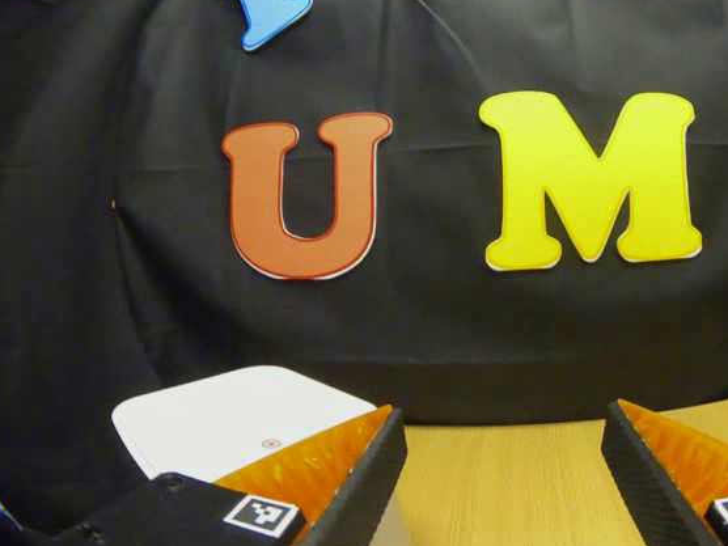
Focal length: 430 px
(1) Looking at this photo, what's the depth of the surface at (214, 148)?
1) 141 centimetres 2) 282 centimetres 3) 35 centimetres 4) 70 centimetres
Solution: 4
(2) How do the surface at (307, 455) and the surface at (382, 356) compare, which is closer to the camera?
1) the surface at (382, 356) 2) the surface at (307, 455)
Solution: 2
(3) Please determine how far apart the surface at (214, 148) and the surface at (215, 258) are.
1) 43 centimetres 2) 22 centimetres 3) 6 centimetres 4) 11 centimetres
Solution: 2
(4) Give the depth of the surface at (724, 359) relative to the camera.
1) 28 centimetres 2) 48 centimetres
Solution: 2
(5) Distance of the surface at (382, 356) relative to the surface at (540, 409)?
1) 27 centimetres 2) 47 centimetres
Solution: 1
(6) Estimate the camera's range to the surface at (665, 485).
1) 3 centimetres 2) 2 centimetres 3) 7 centimetres
Solution: 3
(7) how far apart the surface at (665, 485) and the surface at (724, 359)
1) 46 centimetres 2) 65 centimetres
Solution: 2
